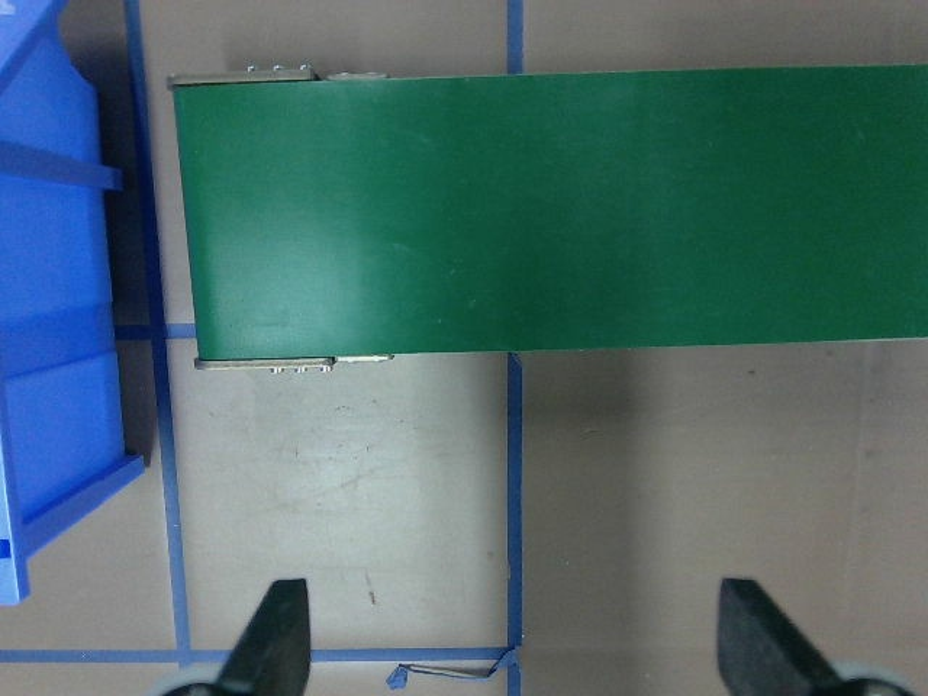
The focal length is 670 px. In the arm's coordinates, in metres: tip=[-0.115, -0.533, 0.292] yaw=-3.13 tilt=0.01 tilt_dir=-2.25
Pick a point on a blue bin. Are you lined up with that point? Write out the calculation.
Blue bin: at (65, 463)
Spot straight below the gripper: (487, 387)
Gap right in the image ≈ -0.246 m
Gap up in the image ≈ -0.026 m
Image right, in the arm's axes = (cos(yaw), sin(yaw)) = (cos(-3.13), sin(-3.13)) = (-1.000, -0.012)
Image up, in the arm's axes = (-sin(yaw), cos(yaw)) = (0.012, -1.000)
Move = gap right × image right + gap up × image up = -0.246 × (-1.000, -0.012) + (-0.026) × (0.012, -1.000) = (0.246, 0.029) m
New position = tip + move = (-0.115, -0.533) + (0.246, 0.029) = (0.131, -0.504) m
Length of the move = √(0.246² + 0.029²) = 0.248 m
Lined up (within 0.02 m)? 0.248 ≥ 0.02, so no
